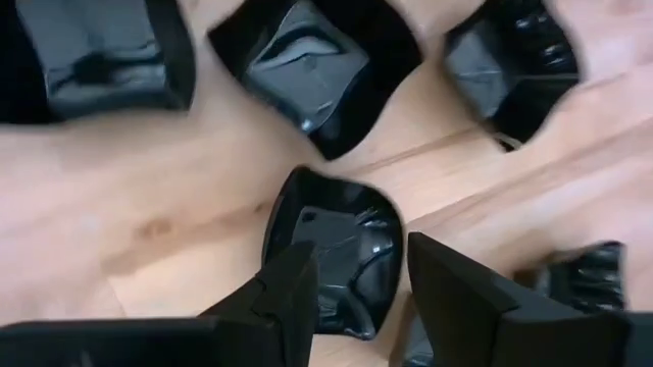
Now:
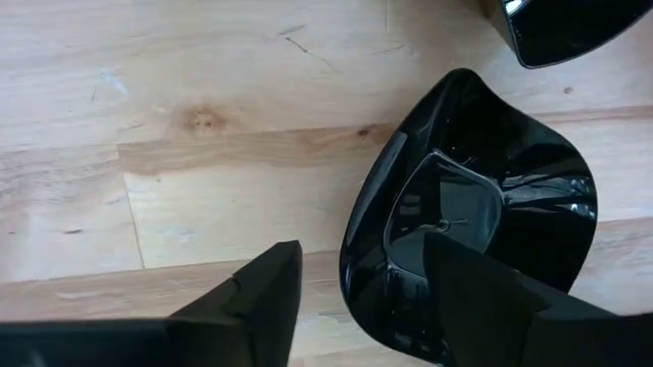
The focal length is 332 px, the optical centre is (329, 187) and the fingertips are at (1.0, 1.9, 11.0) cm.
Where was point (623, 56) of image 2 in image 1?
[399, 120]
